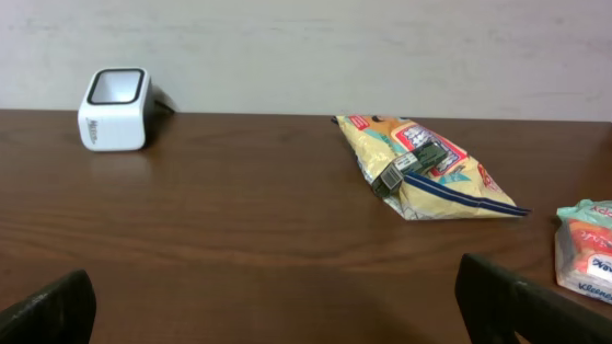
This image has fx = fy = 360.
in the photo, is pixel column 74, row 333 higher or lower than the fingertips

Lower.

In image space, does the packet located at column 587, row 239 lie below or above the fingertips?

Above.

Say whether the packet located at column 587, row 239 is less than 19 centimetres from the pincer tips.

No.

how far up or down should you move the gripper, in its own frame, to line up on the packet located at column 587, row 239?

11.3 centimetres down.

